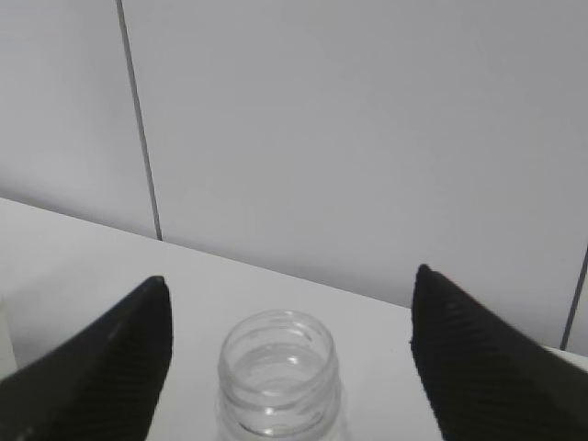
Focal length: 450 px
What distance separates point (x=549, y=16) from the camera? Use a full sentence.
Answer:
From the look of it, point (x=549, y=16) is 27.6 cm from the camera.
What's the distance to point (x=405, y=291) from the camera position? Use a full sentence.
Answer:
Relative to the camera, point (x=405, y=291) sits at a depth of 41.0 cm.
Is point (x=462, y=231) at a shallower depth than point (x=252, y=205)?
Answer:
Yes
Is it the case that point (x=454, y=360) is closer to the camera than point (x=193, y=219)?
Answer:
Yes
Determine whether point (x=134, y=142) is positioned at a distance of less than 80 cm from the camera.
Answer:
Yes
